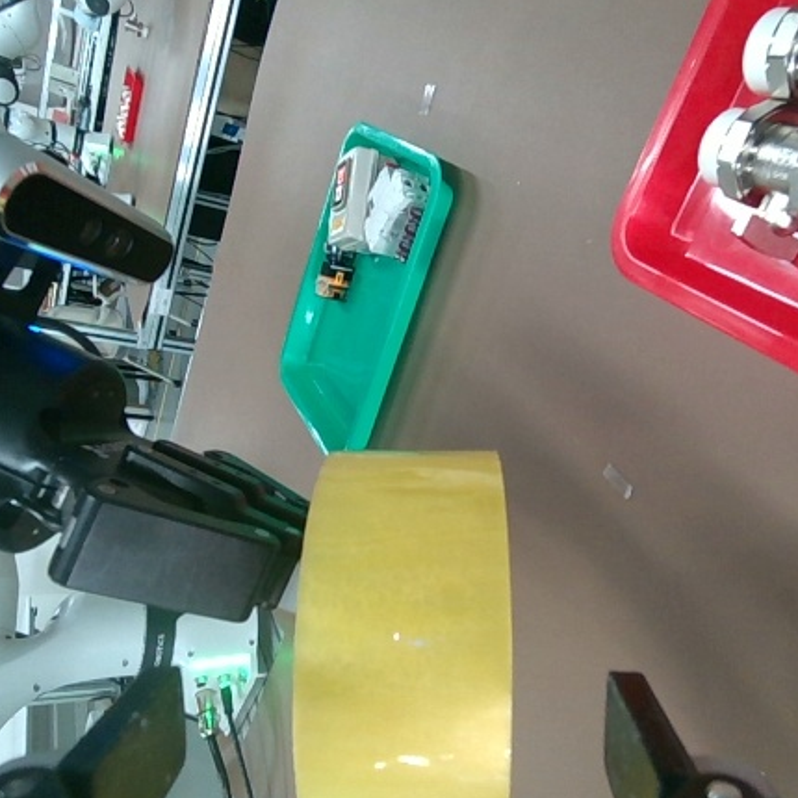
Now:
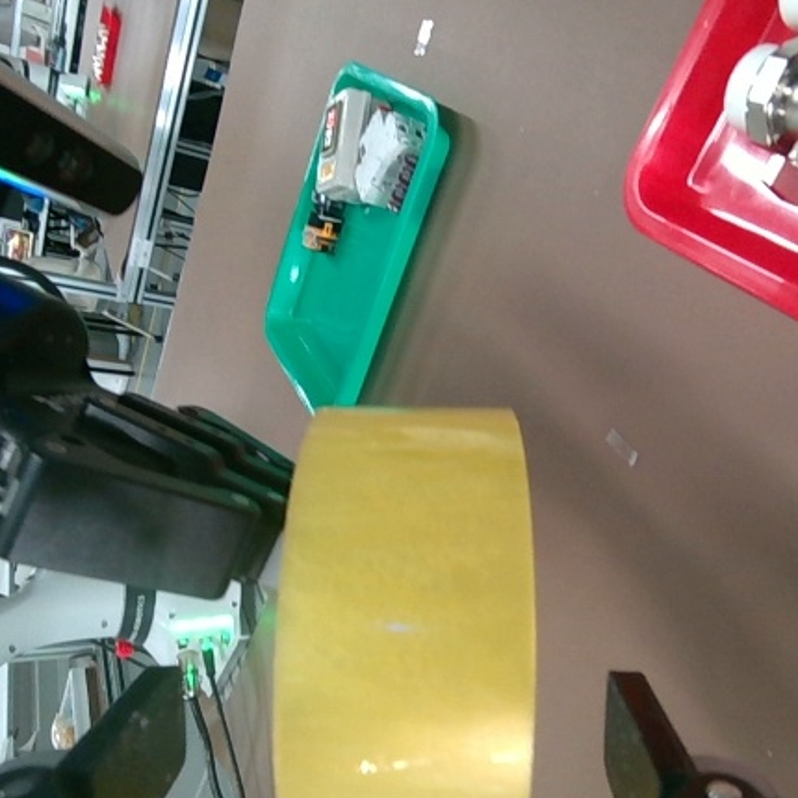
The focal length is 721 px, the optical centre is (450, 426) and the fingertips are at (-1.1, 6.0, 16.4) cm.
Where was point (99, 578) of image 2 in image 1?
[138, 604]
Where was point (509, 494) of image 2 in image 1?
[490, 524]
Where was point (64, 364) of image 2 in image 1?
[107, 416]
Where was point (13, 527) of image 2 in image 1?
[71, 558]
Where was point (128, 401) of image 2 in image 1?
[162, 448]
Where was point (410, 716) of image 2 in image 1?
[407, 714]
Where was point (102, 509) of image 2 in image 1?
[145, 541]
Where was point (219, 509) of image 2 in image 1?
[244, 541]
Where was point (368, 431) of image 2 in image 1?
[372, 471]
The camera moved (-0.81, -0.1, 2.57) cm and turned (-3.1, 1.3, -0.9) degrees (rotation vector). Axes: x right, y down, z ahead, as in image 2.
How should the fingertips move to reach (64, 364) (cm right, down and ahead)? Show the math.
Same point in image 1: (107, 416)
Lens distortion: small, but the shift is too small to rely on once the turn is undone
Estimated depth ≈ 20.0 cm
Right of the camera = (x - centre x) * depth / focal length = (64 - 450) * 20.0 / 721 = -10.7 cm
Down from the camera = (y - centre y) * depth / focal length = (364 - 426) * 20.0 / 721 = -1.7 cm
Offset = (right, down, depth) - fingertips = (-10.7, -1.7, 20.0) - (-1.1, 6.0, 16.4) = (-9.6, -7.7, 3.6) cm
If I closed now, would that point be between the fingertips? no
